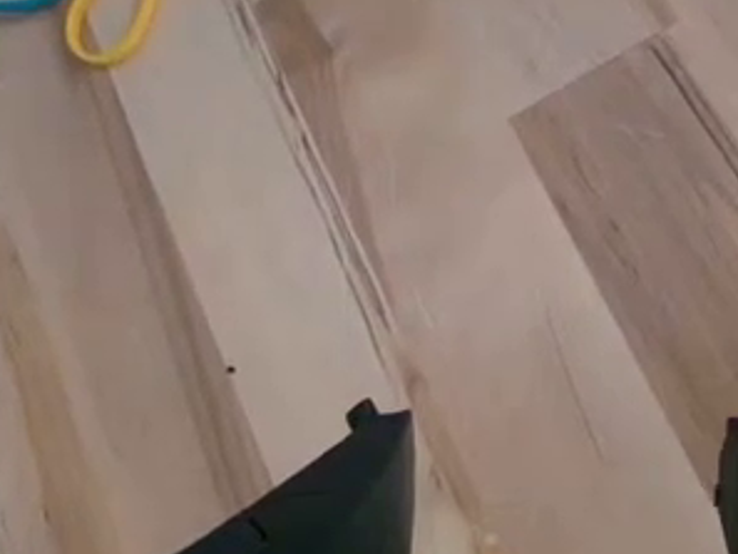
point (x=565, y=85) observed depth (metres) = 0.182
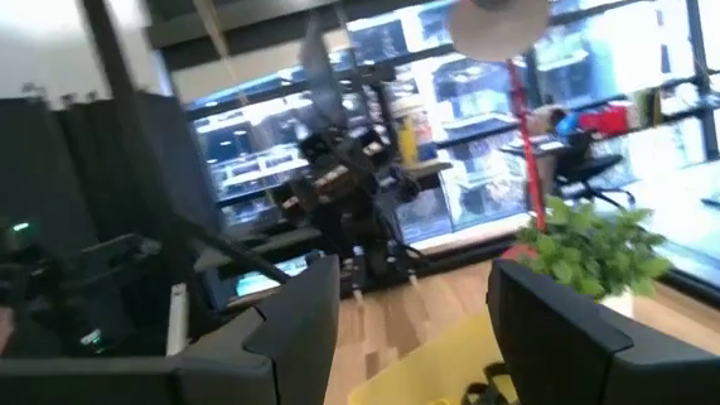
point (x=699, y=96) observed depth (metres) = 2.860
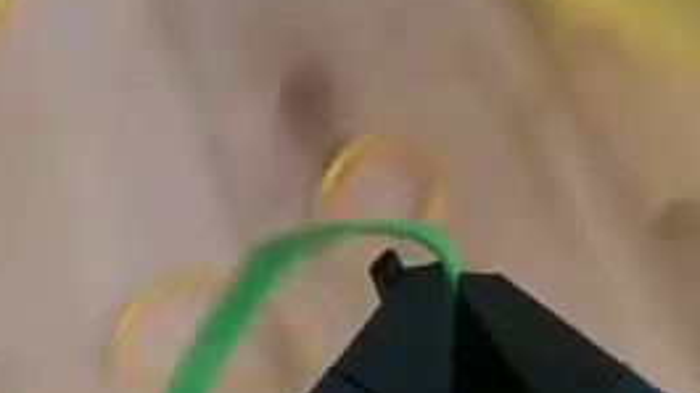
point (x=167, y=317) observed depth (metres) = 0.220
